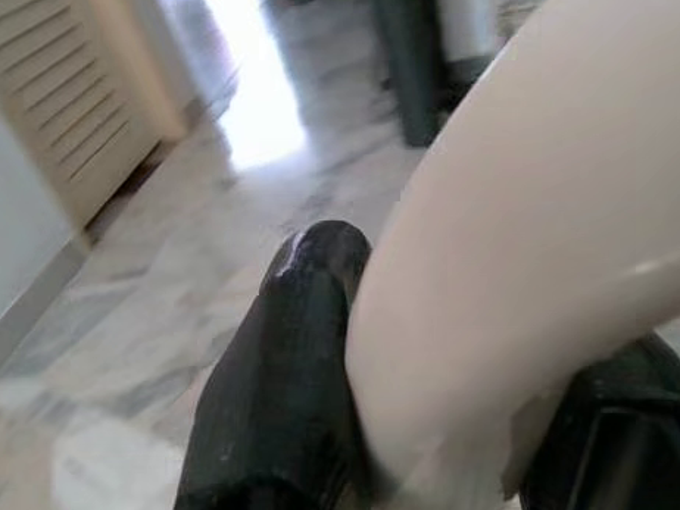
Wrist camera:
Question: Please estimate how far the point at (577,303) lies from the point at (599,74). (in inches) Round it.
Answer: 1

Question: Looking at this photo, what's the depth of the point at (565,85) (inches)? Round it.
Answer: 3

Question: Distance of the point at (577,303) from the lens (inches)? Round it.
Answer: 3

